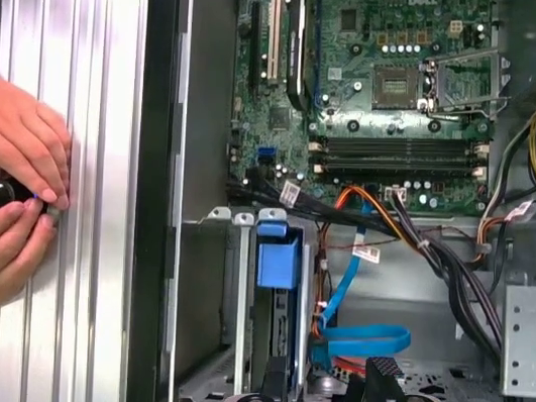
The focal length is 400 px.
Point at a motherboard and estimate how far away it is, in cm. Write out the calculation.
Location: (368, 72)
Edges: (236, 79), (496, 96)
Apparent size = √((496 - 236)² + (96 - 79)²) = 261 px
True size ≈ 24.3 cm
Depth = focal length × true size / apparent size = 400 × 24.3 / 261 = 37.2 cm
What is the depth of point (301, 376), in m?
0.254
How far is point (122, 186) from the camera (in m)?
0.436
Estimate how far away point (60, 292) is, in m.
0.441
